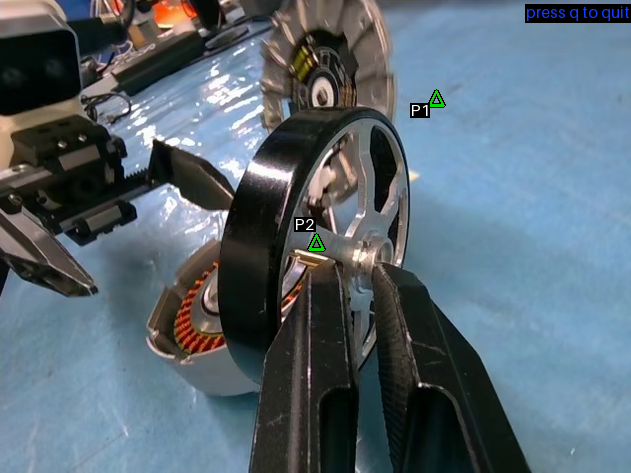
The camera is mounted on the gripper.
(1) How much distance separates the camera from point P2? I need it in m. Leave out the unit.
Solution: 0.106
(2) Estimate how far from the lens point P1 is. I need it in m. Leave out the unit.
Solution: 0.280
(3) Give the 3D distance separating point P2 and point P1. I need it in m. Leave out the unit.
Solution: 0.220
